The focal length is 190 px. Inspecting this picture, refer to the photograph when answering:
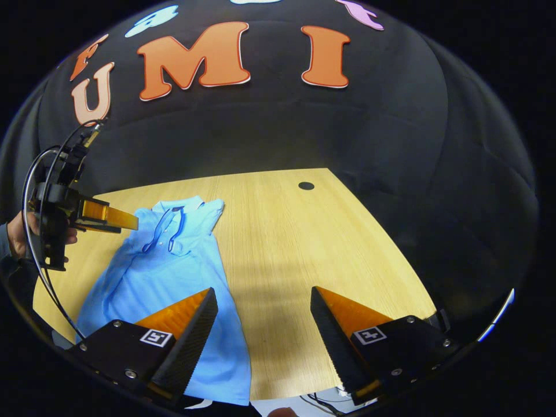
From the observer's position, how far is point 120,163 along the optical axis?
1.665 ft

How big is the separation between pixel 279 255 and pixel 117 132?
0.701 meters

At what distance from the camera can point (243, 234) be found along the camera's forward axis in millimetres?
399

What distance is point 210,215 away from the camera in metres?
0.430

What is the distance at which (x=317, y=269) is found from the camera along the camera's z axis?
12.67 inches

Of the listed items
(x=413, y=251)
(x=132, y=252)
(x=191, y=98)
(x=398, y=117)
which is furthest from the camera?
(x=413, y=251)

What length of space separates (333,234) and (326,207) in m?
0.114

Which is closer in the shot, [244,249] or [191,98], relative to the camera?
[244,249]

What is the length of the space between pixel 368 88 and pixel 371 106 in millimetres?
75

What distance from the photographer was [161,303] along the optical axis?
234 millimetres

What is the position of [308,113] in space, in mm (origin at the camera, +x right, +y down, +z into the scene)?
(105, -340, 516)

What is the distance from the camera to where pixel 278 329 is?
22.2cm

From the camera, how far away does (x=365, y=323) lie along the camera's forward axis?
82 mm

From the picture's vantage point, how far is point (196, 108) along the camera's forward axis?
446 millimetres

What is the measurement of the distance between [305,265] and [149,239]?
347 millimetres

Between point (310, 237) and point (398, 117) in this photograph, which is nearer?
point (310, 237)

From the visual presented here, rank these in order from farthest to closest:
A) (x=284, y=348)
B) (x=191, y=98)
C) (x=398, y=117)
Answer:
(x=398, y=117), (x=191, y=98), (x=284, y=348)

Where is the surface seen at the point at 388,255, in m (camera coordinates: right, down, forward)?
(0.242, 0.110, 0.339)

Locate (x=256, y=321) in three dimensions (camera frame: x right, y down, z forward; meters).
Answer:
(-0.029, 0.195, 0.234)

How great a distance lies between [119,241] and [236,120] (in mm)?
526

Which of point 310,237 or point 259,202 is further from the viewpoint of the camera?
point 259,202

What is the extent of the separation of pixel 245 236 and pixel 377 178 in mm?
569

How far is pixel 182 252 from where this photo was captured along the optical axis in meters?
0.334
